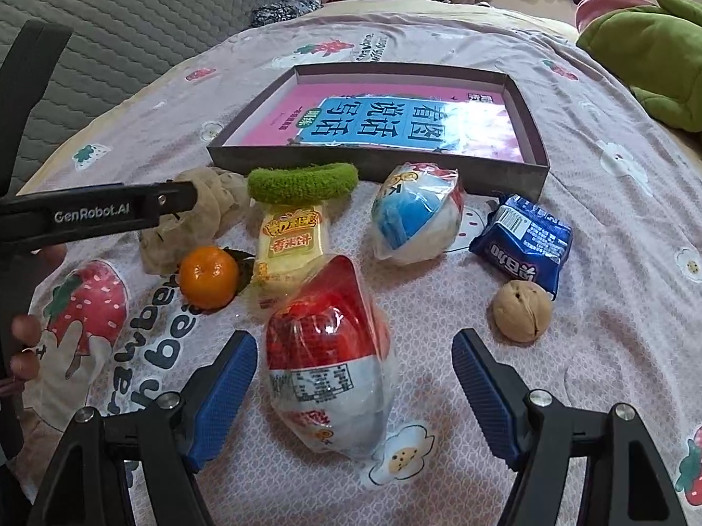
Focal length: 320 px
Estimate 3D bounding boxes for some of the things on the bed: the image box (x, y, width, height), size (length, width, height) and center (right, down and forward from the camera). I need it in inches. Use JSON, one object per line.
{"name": "orange tangerine", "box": [180, 246, 59, 64], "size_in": [1.3, 1.2, 0.8], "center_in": [-3.3, 0.4, 7.0]}

